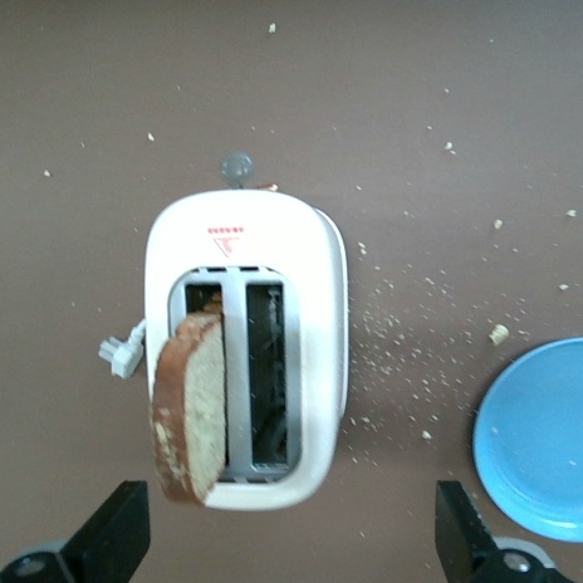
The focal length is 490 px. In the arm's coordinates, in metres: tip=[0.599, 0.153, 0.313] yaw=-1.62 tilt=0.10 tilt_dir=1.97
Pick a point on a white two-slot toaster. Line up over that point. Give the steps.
White two-slot toaster: pixel (321, 365)
Spot straight below the gripper: (332, 366)
Error right in the image ~ -0.007 m
Error up in the image ~ 0.002 m
Image right, in the arm's axes = (cos(yaw), sin(yaw)) = (cos(-1.62), sin(-1.62)) = (-0.049, -0.999)
Image up, in the arm's axes = (-sin(yaw), cos(yaw)) = (0.999, -0.049)
Move = error right * image right + error up * image up = -0.007 * (-0.049, -0.999) + 0.002 * (0.999, -0.049) = (0.002, 0.007) m
New position = tip + move = (0.599, 0.153) + (0.002, 0.007) = (0.601, 0.160) m
Distance to move = sqrt(0.002**2 + 0.007**2) = 0.007 m
Lined up to begin with (within 0.02 m)? 0.007 < 0.02, so yes
